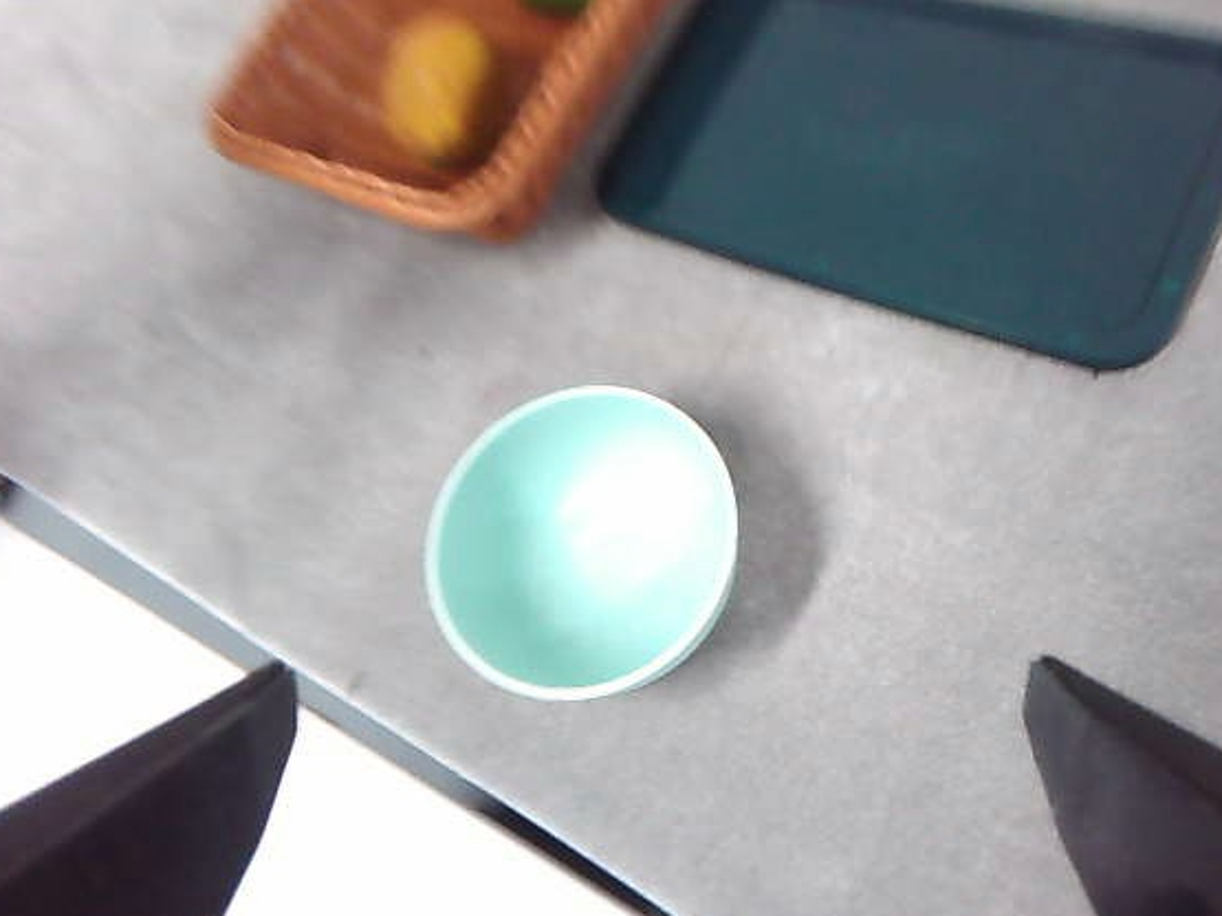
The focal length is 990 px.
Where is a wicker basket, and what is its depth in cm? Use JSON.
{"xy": [293, 115], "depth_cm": 52.9}
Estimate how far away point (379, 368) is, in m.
0.488
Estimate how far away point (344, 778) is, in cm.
41.2
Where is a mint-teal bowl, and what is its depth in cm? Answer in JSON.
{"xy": [582, 531], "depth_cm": 42.6}
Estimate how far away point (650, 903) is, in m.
0.362
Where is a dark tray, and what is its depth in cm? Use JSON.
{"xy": [1011, 175], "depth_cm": 42.7}
